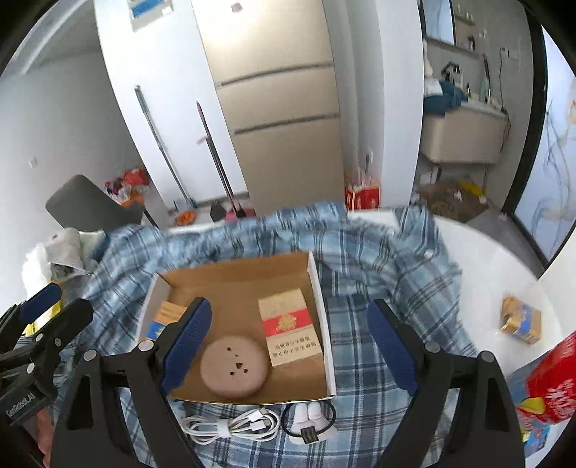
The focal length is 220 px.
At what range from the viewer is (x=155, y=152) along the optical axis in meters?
1.418

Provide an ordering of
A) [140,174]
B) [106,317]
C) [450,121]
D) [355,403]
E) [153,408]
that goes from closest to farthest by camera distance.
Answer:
[153,408], [355,403], [106,317], [450,121], [140,174]

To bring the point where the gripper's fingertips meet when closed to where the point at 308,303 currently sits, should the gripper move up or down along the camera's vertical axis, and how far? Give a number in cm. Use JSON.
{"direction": "down", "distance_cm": 4.5}

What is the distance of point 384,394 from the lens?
181 millimetres

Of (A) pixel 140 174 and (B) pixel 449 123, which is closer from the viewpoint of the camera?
(B) pixel 449 123

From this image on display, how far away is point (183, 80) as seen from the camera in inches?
41.63

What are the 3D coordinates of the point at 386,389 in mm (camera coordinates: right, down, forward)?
(109, 164, 185)

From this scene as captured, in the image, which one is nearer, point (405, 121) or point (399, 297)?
point (399, 297)

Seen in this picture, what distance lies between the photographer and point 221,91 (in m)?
0.777

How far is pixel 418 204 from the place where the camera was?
1.428 m

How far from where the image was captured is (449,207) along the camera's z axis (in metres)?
1.356

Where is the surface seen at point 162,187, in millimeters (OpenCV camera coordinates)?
(-1079, -456, 1663)

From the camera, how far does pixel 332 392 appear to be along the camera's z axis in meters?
0.164

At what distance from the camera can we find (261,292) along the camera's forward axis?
0.990ft

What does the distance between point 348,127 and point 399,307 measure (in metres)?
1.495

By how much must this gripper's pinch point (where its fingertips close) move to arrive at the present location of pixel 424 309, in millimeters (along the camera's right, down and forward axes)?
(149, 40, 71)

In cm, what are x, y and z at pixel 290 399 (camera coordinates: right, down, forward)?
(0.3, 17.3, 19.5)

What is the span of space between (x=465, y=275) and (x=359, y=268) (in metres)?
0.180

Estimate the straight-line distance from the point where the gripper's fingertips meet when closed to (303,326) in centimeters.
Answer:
12.3

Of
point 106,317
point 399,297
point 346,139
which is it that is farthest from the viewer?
point 346,139

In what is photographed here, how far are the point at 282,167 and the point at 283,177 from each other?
61 millimetres

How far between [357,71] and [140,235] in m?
1.457

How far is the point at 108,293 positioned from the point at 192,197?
1.606 meters

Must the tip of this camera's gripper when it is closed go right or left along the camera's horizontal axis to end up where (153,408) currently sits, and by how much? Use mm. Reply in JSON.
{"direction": "left", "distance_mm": 39}

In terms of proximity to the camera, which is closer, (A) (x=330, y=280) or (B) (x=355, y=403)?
(B) (x=355, y=403)

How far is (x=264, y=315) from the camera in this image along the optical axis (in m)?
0.253

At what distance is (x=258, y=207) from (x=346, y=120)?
0.887 metres
